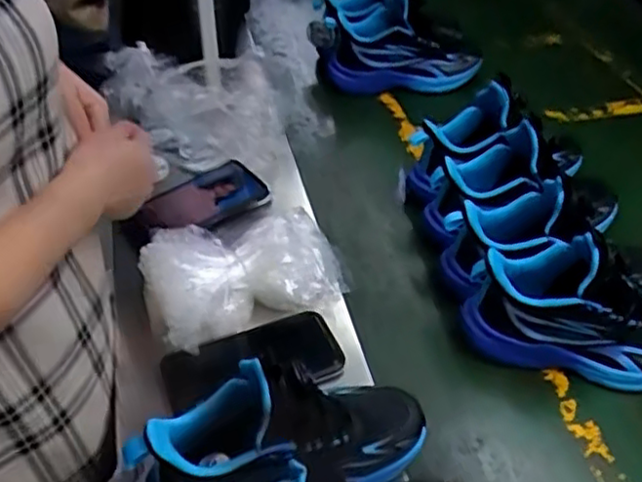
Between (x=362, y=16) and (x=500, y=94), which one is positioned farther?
(x=362, y=16)

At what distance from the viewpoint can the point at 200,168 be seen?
0.86 meters

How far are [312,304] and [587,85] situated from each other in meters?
0.67

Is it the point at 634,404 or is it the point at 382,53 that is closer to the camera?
the point at 634,404

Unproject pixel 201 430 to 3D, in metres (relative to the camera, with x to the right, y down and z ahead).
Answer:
(-0.092, 0.146, 0.512)

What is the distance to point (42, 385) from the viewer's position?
20.96 inches

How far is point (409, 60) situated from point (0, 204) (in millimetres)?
714

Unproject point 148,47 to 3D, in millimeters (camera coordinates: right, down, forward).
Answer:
(-246, -277, 953)

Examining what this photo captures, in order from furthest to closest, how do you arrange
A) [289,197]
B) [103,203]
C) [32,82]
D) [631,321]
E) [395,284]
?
[289,197] → [395,284] → [631,321] → [103,203] → [32,82]

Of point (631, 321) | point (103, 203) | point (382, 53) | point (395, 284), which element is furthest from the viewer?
point (382, 53)

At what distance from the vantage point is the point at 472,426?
61.7 centimetres

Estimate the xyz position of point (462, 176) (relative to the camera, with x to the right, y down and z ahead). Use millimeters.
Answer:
(165, -75, 773)

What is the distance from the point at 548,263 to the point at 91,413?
45.3 centimetres

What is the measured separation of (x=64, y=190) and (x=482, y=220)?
424 millimetres

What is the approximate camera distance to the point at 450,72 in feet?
3.43

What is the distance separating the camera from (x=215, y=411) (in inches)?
20.12

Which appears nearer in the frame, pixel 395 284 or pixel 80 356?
pixel 80 356

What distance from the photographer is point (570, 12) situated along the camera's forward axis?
1.48 meters

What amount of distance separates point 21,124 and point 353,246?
43.2 centimetres

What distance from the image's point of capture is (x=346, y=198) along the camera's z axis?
86.3cm

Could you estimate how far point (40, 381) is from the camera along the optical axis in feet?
1.74

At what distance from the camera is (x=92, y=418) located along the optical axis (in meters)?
0.59

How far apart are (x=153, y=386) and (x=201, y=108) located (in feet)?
1.33
